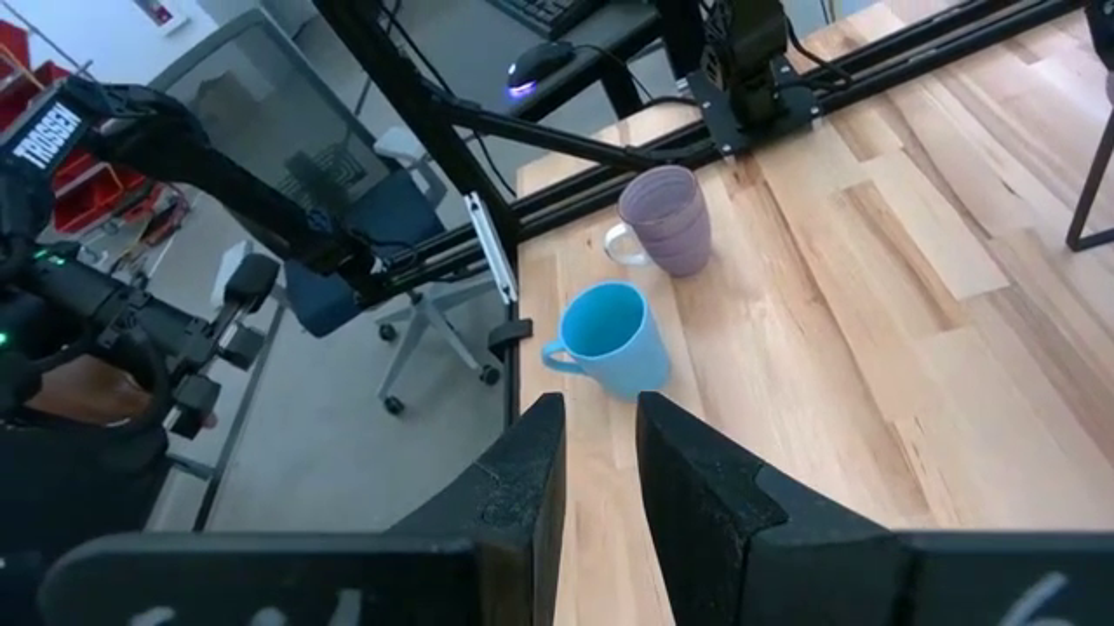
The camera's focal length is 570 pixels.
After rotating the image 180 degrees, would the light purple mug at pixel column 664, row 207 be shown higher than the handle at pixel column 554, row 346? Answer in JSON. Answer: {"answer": "no"}
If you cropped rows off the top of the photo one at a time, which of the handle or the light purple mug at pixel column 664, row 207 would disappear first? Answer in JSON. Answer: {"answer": "the light purple mug"}
